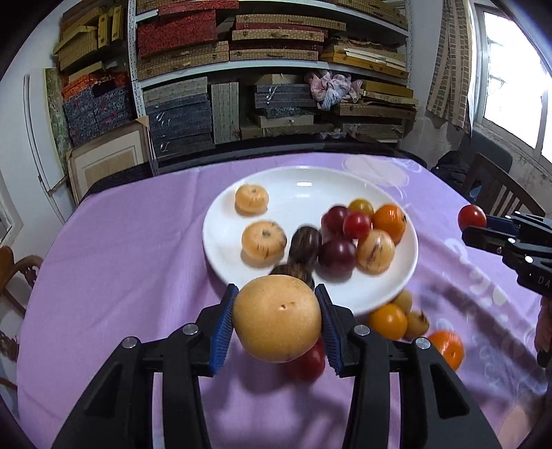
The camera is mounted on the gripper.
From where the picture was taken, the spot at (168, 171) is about 45 centimeters away.
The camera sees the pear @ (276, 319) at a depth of 9 centimeters.
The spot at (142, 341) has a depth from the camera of 16 centimeters.
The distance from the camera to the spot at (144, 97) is 86 centimeters.
